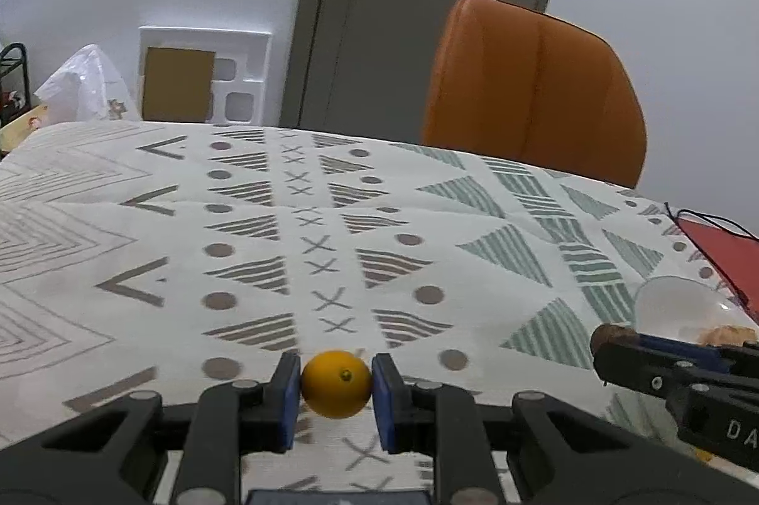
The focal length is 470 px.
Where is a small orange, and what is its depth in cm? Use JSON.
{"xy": [335, 377], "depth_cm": 13.3}
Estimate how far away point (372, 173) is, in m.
0.401
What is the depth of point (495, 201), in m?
0.400
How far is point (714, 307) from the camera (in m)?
0.294
